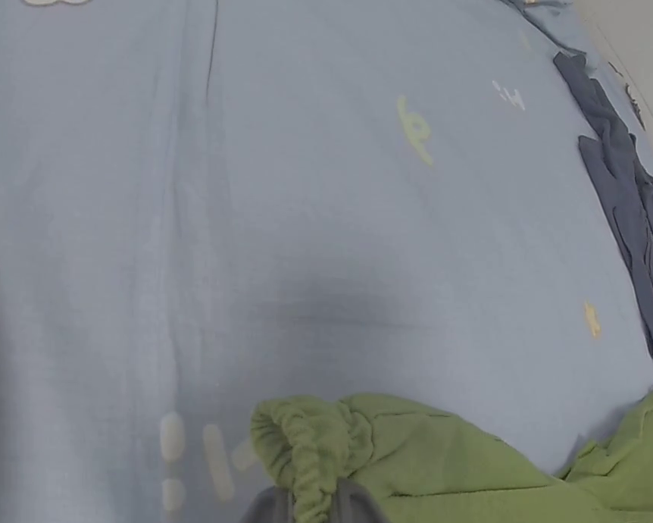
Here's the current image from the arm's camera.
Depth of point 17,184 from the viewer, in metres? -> Approx. 0.125 metres
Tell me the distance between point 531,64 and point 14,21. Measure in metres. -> Approx. 0.574 metres
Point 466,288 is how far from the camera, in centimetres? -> Approx. 22.6 centimetres
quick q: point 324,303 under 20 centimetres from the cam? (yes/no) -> Yes
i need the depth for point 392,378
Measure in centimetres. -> Approx. 17.6 centimetres
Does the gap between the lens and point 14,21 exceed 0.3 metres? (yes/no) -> No
